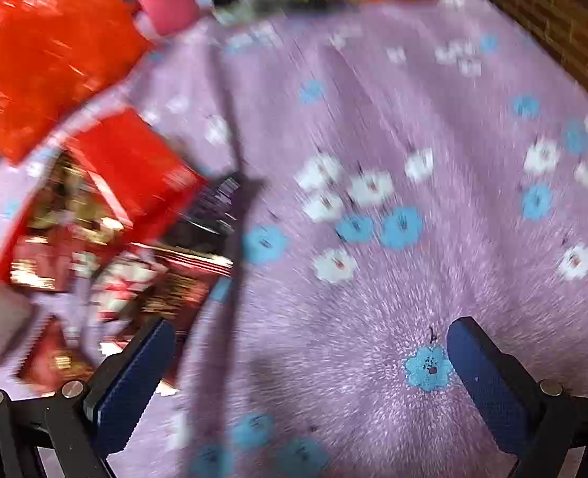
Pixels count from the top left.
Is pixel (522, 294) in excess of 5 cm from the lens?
yes
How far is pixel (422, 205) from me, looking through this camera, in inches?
6.6 in
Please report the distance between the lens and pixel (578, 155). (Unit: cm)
15.1 cm
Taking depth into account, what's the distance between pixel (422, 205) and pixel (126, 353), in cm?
15.6 cm
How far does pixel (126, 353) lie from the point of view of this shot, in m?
0.084 m
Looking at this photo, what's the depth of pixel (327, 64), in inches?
10.1 in
